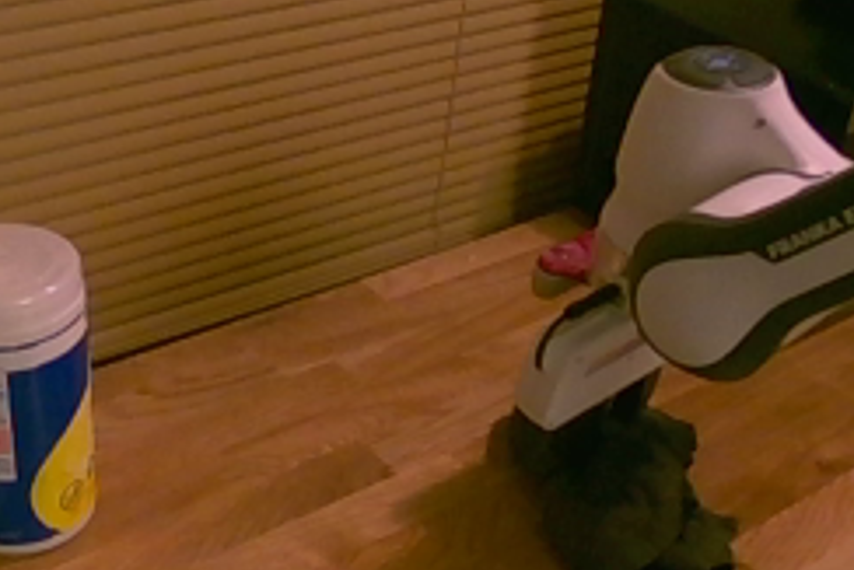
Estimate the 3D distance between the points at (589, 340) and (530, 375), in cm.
5.2
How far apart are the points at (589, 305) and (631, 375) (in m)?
0.095
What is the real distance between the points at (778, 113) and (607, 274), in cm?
16.2
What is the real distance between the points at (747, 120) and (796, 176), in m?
0.043
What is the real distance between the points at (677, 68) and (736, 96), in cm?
4.4
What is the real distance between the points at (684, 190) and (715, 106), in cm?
5.8
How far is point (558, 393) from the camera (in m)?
0.925
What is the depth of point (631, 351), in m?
0.959
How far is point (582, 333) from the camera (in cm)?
91.3
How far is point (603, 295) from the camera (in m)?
0.917
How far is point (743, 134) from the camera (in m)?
0.826
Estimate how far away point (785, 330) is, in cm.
74.8
